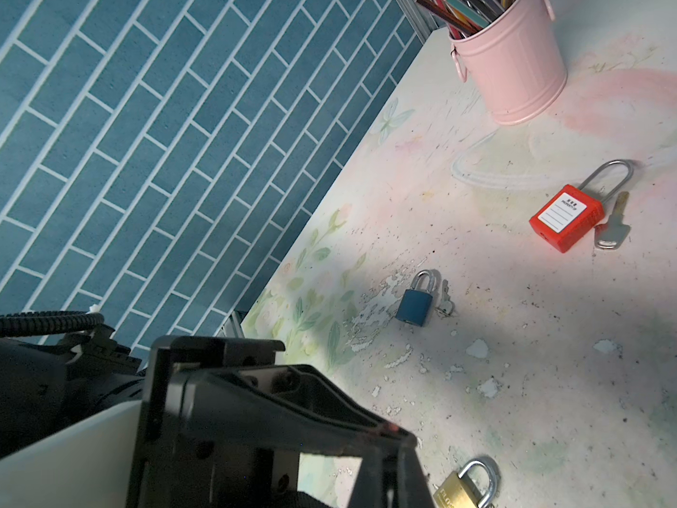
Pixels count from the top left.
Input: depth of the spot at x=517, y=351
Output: 25.5 centimeters or so.
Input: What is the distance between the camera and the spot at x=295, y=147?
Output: It's about 71.6 centimeters away.
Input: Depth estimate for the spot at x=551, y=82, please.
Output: Its depth is about 34.6 centimeters.
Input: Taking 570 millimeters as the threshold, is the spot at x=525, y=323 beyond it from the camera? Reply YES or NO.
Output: NO
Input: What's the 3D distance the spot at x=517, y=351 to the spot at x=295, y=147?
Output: Roughly 59.0 centimeters.
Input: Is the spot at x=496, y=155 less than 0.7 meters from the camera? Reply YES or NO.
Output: YES
